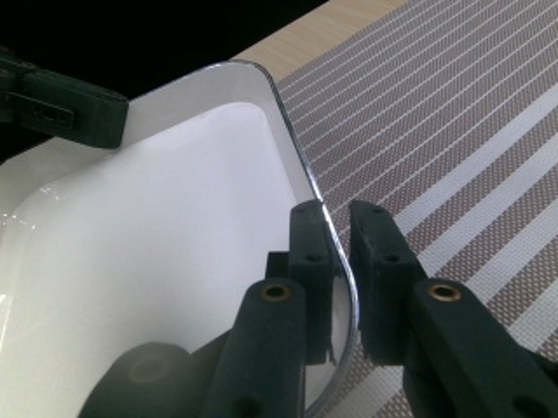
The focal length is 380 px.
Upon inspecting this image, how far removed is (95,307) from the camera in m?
0.17

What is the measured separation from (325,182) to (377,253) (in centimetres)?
13.5

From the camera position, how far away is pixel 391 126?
8.82 inches

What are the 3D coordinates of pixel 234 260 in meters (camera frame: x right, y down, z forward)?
(-0.017, 0.020, 0.150)

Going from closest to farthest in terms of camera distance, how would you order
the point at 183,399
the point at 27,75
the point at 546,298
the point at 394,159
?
the point at 183,399 < the point at 546,298 < the point at 27,75 < the point at 394,159

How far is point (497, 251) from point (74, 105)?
0.19 meters

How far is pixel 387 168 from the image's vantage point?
20.4cm

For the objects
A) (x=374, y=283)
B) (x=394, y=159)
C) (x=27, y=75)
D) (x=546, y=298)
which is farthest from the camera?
(x=394, y=159)

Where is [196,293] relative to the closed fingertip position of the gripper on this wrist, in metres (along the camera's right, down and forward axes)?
(-0.047, 0.026, 0.035)

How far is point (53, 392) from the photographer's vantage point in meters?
0.15

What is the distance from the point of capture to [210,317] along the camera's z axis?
5.32 inches

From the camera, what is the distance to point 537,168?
0.583 ft

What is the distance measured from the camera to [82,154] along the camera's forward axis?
200 mm

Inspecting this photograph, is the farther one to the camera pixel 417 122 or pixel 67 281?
pixel 417 122

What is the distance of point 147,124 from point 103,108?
2.3cm

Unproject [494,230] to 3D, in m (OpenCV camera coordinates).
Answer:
(0.097, 0.010, 0.164)

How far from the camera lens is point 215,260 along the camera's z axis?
15.5 centimetres

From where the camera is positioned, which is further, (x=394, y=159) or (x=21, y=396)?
(x=394, y=159)

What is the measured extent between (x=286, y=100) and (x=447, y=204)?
5.54 inches

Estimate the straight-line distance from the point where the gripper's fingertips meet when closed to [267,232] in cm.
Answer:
4.3

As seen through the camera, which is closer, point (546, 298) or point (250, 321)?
point (250, 321)

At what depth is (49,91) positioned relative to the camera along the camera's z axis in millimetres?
163

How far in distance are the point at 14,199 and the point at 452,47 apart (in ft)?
0.94

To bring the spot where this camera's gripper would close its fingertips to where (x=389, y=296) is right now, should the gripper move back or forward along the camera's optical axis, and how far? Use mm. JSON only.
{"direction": "back", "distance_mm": 37}

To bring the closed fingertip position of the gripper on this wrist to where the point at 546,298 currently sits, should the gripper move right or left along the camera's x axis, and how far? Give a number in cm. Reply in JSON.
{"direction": "right", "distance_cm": 8.8}

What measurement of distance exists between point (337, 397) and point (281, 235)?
6.4 centimetres

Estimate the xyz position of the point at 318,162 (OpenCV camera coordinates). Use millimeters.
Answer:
(23, -27, 222)
